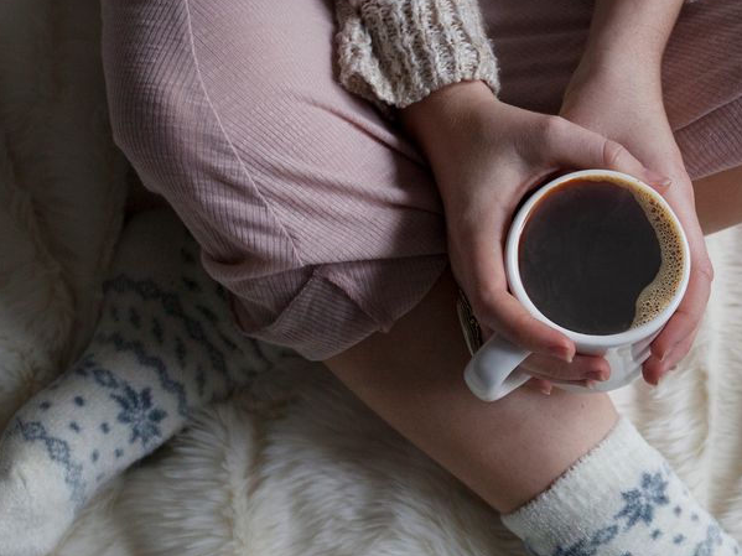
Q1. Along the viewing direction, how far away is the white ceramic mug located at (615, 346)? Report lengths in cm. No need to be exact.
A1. 88 centimetres.

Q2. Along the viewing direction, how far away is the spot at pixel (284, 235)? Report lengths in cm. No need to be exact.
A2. 94 centimetres.

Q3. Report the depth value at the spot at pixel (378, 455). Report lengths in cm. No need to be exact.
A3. 108 centimetres.

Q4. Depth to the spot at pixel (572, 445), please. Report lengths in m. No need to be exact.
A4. 1.00 metres.

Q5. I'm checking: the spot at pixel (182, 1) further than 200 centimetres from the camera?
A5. No.

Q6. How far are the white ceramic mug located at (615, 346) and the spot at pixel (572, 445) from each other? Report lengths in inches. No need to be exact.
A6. 5 inches.

